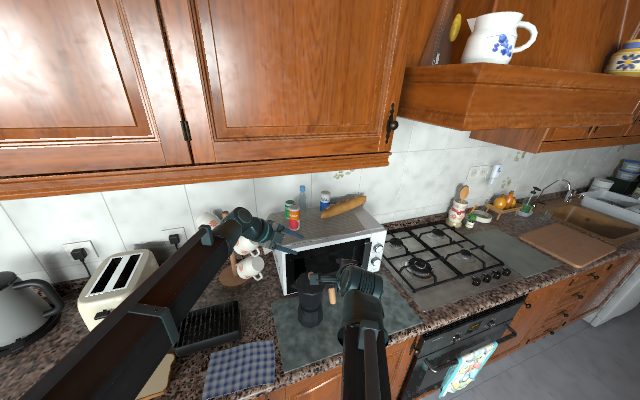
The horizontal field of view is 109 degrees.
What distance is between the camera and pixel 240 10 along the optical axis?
0.479 meters

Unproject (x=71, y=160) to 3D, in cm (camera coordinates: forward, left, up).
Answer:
(49.2, 53.5, 8.5)

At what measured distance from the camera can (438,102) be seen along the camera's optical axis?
59.6 centimetres

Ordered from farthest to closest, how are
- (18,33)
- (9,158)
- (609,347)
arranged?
(609,347), (9,158), (18,33)

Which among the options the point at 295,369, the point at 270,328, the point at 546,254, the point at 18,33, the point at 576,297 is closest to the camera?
the point at 18,33

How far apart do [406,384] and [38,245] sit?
5.229 feet

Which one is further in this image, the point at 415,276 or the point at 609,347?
the point at 609,347

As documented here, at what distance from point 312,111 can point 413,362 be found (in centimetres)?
108.7

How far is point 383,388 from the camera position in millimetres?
269

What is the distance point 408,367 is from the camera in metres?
1.017

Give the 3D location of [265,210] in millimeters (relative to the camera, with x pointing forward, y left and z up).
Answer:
(1087, 259, -50)

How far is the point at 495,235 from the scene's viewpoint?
1403mm

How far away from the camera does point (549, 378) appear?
4.999 feet

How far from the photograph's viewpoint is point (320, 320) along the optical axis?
0.844 metres

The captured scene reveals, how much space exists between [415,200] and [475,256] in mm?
427

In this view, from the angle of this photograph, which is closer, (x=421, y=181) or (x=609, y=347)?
(x=421, y=181)

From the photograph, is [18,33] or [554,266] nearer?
[18,33]

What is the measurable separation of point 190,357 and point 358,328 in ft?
2.272

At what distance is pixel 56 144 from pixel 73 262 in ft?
2.309

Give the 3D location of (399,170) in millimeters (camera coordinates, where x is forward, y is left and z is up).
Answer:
(1258, -437, 162)

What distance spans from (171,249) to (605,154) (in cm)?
328.4

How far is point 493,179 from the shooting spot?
1.505 meters

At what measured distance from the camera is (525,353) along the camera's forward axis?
1.664 metres
